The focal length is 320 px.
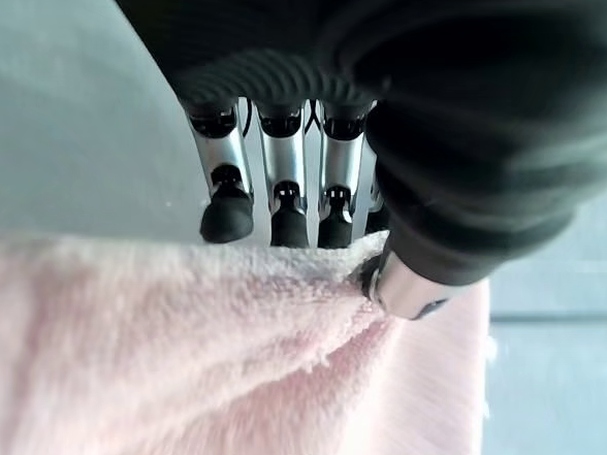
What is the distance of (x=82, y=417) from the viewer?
0.15 m

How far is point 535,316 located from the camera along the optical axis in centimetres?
29.7

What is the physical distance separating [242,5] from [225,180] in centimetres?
9.2

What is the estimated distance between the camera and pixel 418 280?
0.313 ft

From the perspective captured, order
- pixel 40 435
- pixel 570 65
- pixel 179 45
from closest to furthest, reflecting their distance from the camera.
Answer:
pixel 570 65 < pixel 179 45 < pixel 40 435

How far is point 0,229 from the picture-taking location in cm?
21.2

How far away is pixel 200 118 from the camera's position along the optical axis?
0.13 meters

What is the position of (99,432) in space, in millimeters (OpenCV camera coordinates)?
(-92, 93, 147)

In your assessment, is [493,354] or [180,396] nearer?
[180,396]

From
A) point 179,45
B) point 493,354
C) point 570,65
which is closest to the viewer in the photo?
point 570,65

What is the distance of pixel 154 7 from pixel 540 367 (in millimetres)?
387

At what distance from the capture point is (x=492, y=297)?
28.7 centimetres

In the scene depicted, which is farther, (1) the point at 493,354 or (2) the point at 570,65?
(1) the point at 493,354

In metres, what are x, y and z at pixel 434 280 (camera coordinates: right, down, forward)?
(0.037, 0.015, 0.090)

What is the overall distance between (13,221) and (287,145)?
0.623 ft

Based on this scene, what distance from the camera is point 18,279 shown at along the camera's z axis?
145 mm

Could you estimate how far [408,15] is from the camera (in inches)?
1.92

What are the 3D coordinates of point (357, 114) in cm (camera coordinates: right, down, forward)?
(2.0, -4.1, 11.9)

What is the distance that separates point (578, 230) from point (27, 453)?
0.45m

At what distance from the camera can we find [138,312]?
148 millimetres

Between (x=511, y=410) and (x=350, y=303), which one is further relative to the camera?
(x=511, y=410)

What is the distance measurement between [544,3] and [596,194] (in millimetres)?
36

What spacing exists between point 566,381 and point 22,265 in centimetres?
43.5
